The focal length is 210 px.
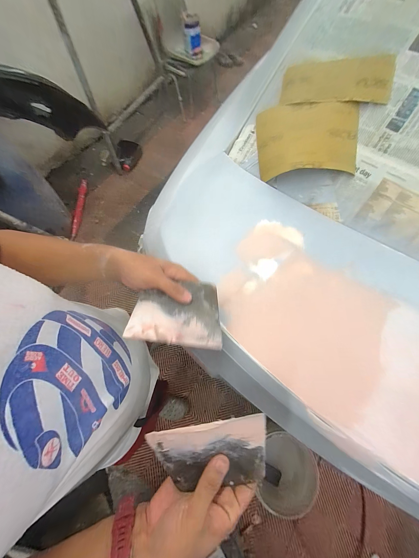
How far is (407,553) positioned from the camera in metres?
1.04

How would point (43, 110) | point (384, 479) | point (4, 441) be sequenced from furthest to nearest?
1. point (43, 110)
2. point (384, 479)
3. point (4, 441)

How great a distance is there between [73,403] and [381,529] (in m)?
1.87

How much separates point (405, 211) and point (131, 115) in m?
2.42

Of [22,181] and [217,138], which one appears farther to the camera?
[22,181]

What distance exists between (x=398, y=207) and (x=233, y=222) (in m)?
0.34

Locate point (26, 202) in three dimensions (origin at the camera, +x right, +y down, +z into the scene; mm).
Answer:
(-997, -416, 1126)

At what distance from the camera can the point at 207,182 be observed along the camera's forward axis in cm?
50.1

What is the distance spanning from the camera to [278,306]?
0.39 m

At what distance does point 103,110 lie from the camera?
213.3cm

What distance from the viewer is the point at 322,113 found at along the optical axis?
457 millimetres

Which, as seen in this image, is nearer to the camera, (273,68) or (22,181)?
(273,68)

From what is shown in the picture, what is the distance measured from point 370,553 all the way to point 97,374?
178.3 centimetres

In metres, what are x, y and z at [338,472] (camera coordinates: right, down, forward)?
(0.701, 1.056, 1.125)

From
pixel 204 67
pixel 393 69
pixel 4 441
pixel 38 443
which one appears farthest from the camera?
pixel 204 67

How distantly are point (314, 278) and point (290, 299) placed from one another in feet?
0.21

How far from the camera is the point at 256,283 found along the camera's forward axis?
400 millimetres

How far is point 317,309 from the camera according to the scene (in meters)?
0.39

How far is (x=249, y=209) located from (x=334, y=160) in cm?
20.0

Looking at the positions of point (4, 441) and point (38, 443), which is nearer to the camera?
point (4, 441)

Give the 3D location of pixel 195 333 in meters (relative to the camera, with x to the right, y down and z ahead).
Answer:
(-0.021, 0.082, 0.311)

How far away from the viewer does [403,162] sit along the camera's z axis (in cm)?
43.1

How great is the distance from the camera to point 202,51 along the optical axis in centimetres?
190.7
